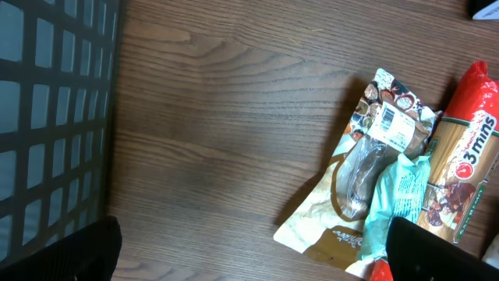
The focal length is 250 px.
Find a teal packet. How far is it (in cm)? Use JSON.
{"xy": [402, 179], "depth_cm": 26.3}
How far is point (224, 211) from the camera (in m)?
0.314
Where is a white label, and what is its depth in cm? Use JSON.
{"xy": [392, 128], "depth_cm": 26.8}
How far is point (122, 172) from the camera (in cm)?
30.2
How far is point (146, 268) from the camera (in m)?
0.320
